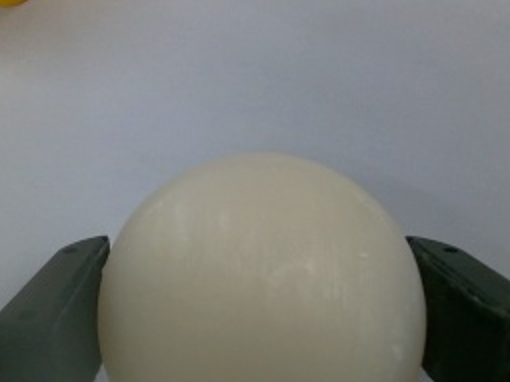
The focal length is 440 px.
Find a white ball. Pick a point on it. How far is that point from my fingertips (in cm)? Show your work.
Where the fingertips would meet: pixel (251, 263), depth ≈ 11.2 cm
White ball: pixel (263, 297), depth ≈ 6.9 cm
Forward = object depth - fingertip depth = 6.9 - 11.2 = -4.3 cm
Right of the fingertips ≈ -0.2 cm
Down from the fingertips ≈ 0.3 cm
Distance = √(forward² + right² + down²) = √((-4.3)² + (-0.2)² + 0.3²) = 4.3 cm
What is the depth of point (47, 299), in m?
0.070
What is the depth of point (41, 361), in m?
0.064
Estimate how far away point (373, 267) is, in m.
0.072
